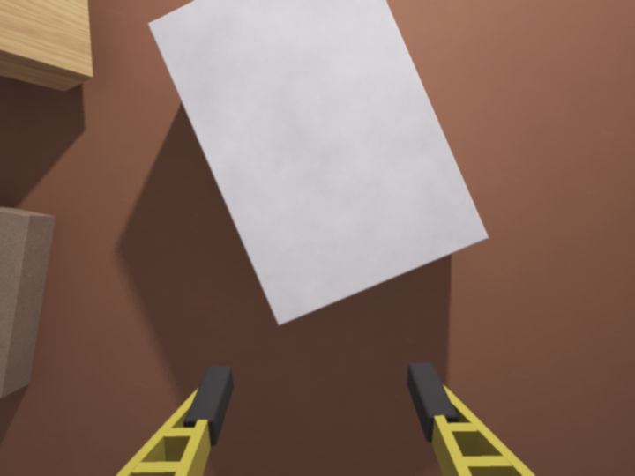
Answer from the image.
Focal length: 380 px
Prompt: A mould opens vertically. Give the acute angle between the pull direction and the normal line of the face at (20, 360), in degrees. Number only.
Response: 90

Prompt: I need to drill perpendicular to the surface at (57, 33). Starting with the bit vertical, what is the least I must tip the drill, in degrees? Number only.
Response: 62

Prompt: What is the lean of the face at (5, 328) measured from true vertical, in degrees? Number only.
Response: 89

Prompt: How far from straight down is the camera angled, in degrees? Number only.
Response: 4

